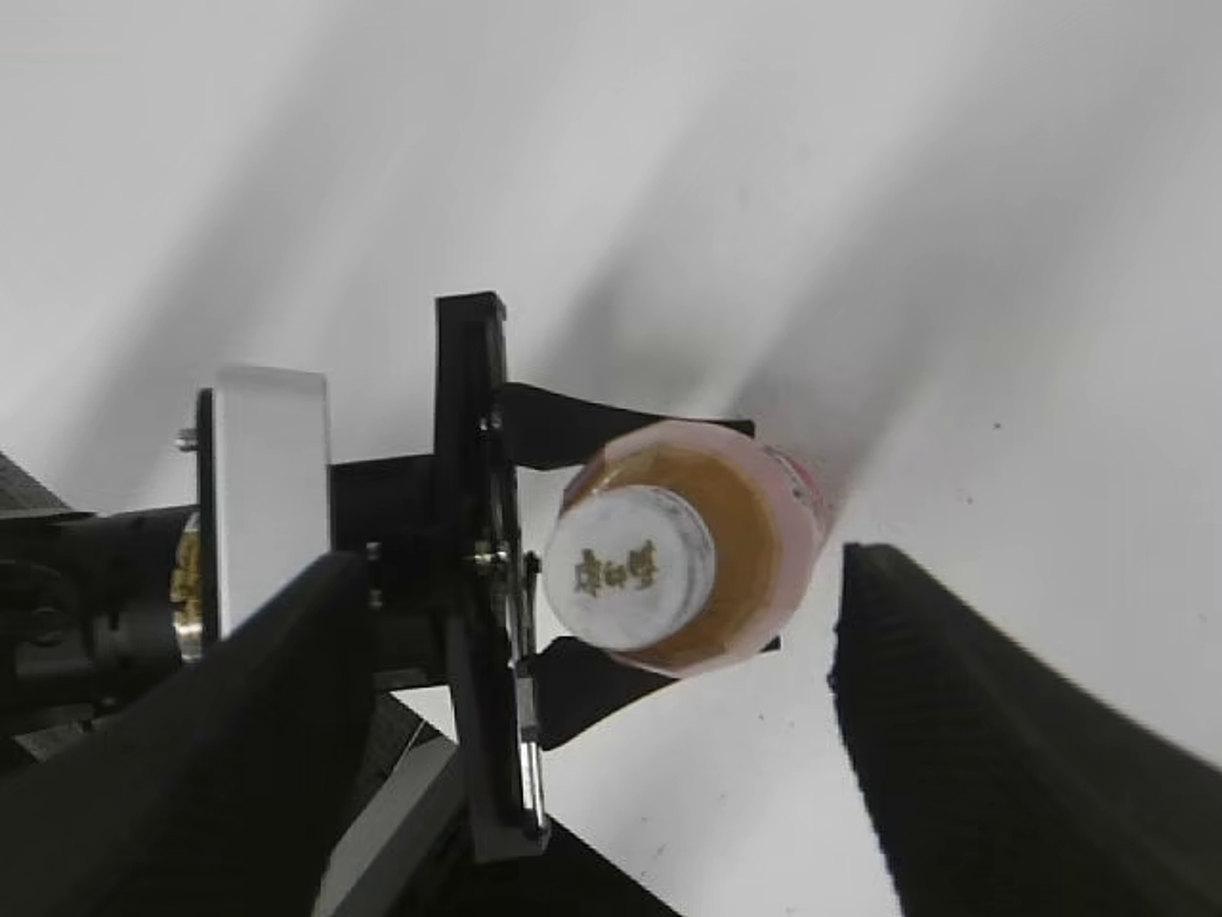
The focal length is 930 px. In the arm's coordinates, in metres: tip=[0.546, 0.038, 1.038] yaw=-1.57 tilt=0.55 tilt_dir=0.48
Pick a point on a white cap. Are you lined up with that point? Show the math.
White cap: pixel (631, 564)
Where the gripper would land: (670, 582)
Error right in the picture ≈ -0.007 m
Error up in the picture ≈ 0.003 m
Picture right, in the arm's axes = (cos(yaw), sin(yaw)) = (cos(-1.57), sin(-1.57)) = (0.001, -1.000)
Picture up, in the arm's axes = (-sin(yaw), cos(yaw)) = (1.000, 0.001)
Move = error right * picture right + error up * picture up = -0.007 * (0.001, -1.000) + 0.003 * (1.000, 0.001) = (0.003, 0.007) m
Goal = tip + move = (0.546, 0.038) + (0.003, 0.007) = (0.549, 0.045) m
Length of the move = sqrt(0.003^2 + 0.007^2) = 0.008 m
Lined up (within 0.02 m)? 0.008 < 0.02, so yes
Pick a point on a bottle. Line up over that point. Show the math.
Bottle: pixel (690, 535)
Where the gripper would land: (670, 582)
Error right in the picture ≈ 0.003 m
Error up in the picture ≈ 0.008 m
Picture right, in the arm's axes = (cos(yaw), sin(yaw)) = (cos(-1.57), sin(-1.57)) = (0.001, -1.000)
Picture up, in the arm's axes = (-sin(yaw), cos(yaw)) = (1.000, 0.001)
Move = error right * picture right + error up * picture up = 0.003 * (0.001, -1.000) + 0.008 * (1.000, 0.001) = (0.008, -0.003) m
Goal = tip + move = (0.546, 0.038) + (0.008, -0.003) = (0.554, 0.035) m
Length of the move = sqrt(0.008^2 + (-0.003)^2) = 0.009 m
Lined up before moving (within 0.02 m)? 0.009 < 0.02, so yes
